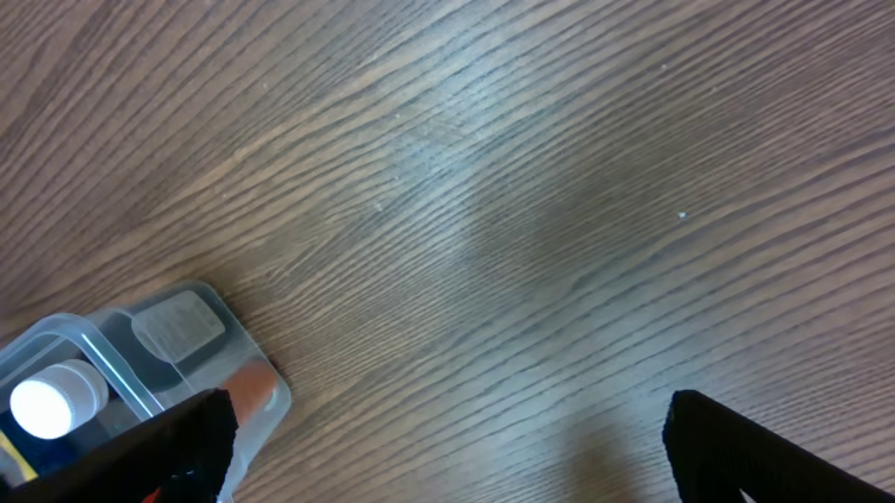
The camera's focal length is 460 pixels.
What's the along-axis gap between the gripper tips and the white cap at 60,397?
81 millimetres
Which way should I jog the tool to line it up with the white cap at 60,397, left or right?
Left
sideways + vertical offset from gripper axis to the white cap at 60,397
Left: 170 millimetres / down: 71 millimetres
